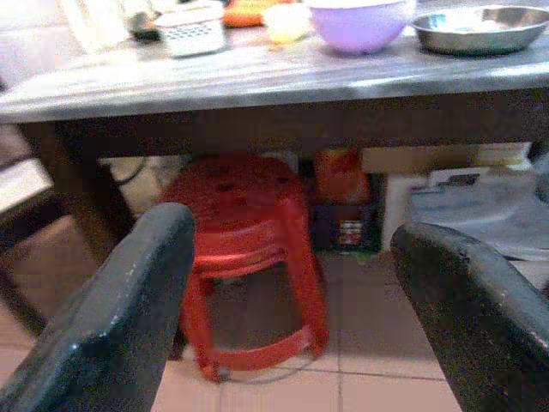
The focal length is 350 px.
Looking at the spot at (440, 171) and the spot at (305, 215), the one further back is the spot at (440, 171).
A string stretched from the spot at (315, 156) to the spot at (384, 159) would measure 207 millimetres.
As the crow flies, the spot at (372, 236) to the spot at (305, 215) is 522 millimetres.
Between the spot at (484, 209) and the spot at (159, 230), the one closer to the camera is the spot at (159, 230).
